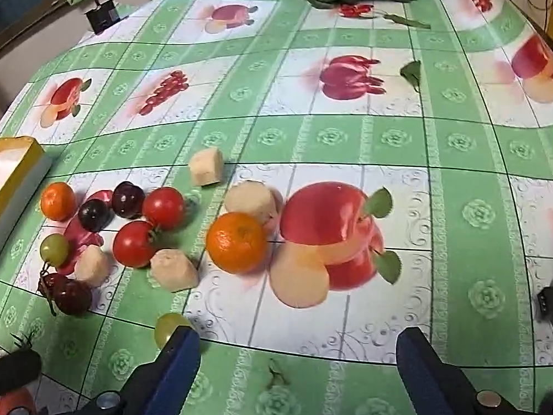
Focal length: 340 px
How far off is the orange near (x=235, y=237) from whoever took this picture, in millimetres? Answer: 182 millimetres
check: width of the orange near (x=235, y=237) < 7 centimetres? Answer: Yes
